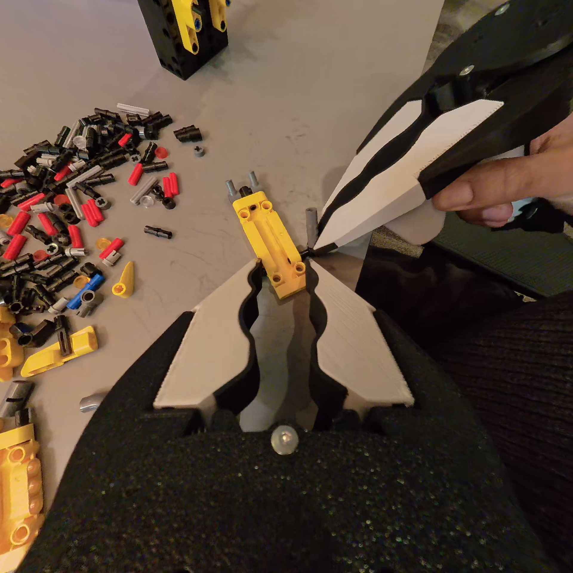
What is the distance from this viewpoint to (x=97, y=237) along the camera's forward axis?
0.503ft

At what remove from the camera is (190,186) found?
0.169 meters

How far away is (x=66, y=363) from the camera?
13.3 centimetres

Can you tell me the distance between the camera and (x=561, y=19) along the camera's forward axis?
0.093 metres

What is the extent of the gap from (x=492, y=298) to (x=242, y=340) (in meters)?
0.291

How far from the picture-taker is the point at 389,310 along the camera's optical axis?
0.874 ft

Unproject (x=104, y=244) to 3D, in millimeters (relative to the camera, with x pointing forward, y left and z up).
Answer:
(151, 114, 26)

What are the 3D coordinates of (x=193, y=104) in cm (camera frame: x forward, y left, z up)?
(18.7, 7.2, 14.1)

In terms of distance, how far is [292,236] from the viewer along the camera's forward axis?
16.4 centimetres

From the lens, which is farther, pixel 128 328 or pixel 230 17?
pixel 230 17

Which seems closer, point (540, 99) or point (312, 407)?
point (540, 99)

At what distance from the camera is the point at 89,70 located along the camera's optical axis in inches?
7.39

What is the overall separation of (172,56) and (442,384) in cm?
26.0

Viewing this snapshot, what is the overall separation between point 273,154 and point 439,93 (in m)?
0.106

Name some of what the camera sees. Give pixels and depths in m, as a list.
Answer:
- grey pin (311, 224): 0.152 m
- grey table (310, 108): 0.195 m

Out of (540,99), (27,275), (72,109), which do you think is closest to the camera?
(540,99)

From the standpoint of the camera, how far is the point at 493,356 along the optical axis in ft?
0.492

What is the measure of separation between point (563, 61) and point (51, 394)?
27.1 cm
